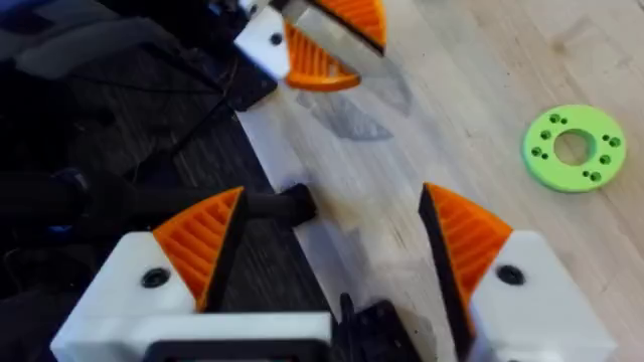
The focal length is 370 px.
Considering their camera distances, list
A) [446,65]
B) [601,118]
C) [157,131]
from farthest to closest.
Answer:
1. [157,131]
2. [446,65]
3. [601,118]

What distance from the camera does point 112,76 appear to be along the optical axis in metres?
1.614

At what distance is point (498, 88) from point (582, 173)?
12.2cm

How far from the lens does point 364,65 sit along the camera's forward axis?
45.5cm

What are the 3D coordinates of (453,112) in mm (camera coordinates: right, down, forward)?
(145, -73, 421)

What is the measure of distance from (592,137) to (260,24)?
336mm

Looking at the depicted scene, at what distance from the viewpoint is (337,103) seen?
0.460 m

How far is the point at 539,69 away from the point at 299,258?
3.304 feet

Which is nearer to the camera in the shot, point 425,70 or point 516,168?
point 516,168

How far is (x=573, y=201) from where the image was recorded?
1.250ft

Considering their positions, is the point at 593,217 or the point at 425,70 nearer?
the point at 593,217

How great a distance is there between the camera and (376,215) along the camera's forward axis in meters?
0.434

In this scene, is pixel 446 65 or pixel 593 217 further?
pixel 446 65

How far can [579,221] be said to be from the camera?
1.239 ft

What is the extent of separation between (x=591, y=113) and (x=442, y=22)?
18.7 centimetres

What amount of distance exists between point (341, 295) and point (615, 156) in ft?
1.040

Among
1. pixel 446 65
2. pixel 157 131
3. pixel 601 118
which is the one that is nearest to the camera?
pixel 601 118

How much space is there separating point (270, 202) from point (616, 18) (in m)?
0.409

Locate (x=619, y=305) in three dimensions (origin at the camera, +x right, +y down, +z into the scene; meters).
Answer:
(0.288, 0.128, 0.362)

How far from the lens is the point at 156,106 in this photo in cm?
154.0

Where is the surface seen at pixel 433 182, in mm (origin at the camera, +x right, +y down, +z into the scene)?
(122, 8, 421)

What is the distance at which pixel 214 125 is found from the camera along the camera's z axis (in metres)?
1.445

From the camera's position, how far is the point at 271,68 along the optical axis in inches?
11.30
